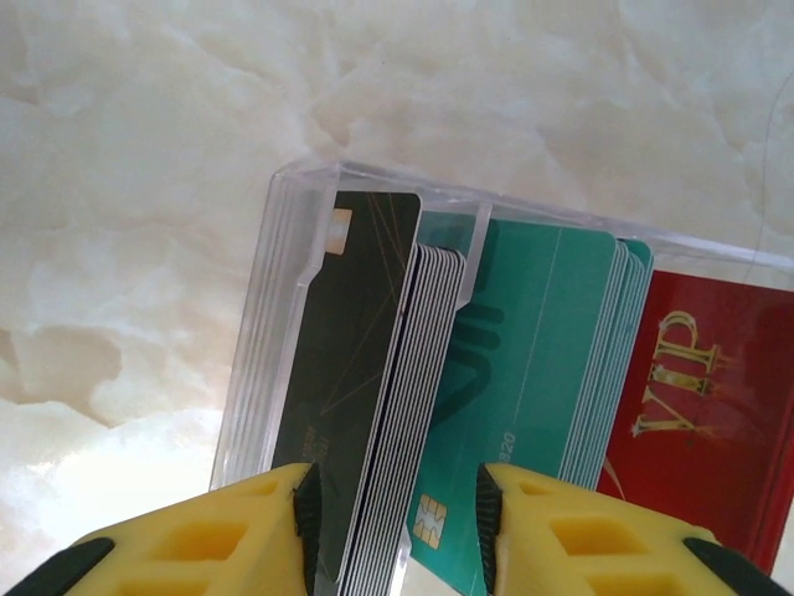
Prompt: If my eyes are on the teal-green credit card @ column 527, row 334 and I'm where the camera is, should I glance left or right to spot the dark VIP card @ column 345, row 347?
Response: left

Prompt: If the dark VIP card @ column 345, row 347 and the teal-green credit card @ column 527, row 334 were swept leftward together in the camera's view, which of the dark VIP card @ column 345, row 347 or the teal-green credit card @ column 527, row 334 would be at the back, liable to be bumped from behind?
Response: the teal-green credit card

